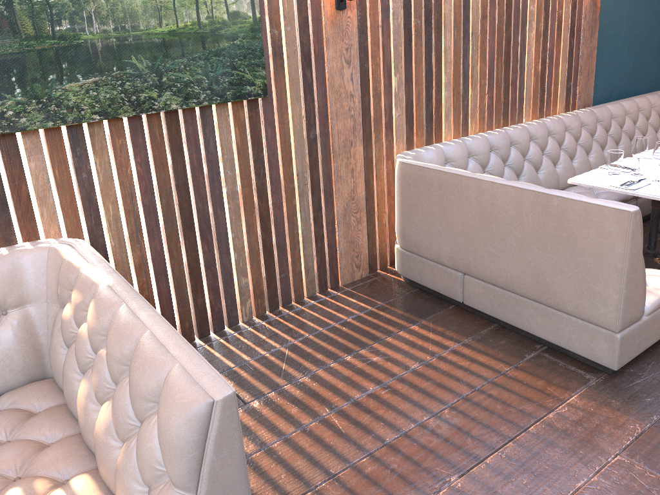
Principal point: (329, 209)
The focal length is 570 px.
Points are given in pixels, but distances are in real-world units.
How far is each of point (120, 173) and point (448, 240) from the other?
6.22ft

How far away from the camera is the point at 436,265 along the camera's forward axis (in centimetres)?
358

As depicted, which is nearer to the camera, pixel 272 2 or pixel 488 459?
pixel 488 459

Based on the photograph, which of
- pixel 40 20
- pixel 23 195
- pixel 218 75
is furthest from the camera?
pixel 218 75

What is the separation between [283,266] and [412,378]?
3.71 feet

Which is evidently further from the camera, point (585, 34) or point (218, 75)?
point (585, 34)

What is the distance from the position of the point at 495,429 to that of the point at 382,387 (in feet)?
1.88

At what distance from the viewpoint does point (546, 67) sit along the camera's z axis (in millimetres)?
4796

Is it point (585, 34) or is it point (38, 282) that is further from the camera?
point (585, 34)

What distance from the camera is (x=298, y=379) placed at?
2.92 meters

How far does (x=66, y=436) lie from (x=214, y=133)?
5.38 feet

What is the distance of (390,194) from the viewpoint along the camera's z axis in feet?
13.2

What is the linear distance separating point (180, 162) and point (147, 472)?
1.82 metres

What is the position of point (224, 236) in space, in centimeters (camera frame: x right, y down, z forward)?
(-61, 16, 331)

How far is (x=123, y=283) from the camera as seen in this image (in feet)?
6.85

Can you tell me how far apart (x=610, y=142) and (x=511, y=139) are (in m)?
1.31

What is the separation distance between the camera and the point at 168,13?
2.78m

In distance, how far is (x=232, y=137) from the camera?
10.6ft

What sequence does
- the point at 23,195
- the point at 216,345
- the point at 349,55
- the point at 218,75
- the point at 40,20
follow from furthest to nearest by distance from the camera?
the point at 349,55, the point at 216,345, the point at 218,75, the point at 23,195, the point at 40,20

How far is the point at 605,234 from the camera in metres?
2.61

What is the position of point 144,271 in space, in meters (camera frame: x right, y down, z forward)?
(-1.00, 0.33, 3.06)

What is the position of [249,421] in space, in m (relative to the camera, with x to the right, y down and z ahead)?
(-0.37, 0.98, 2.62)

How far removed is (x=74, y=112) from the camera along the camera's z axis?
8.61 feet
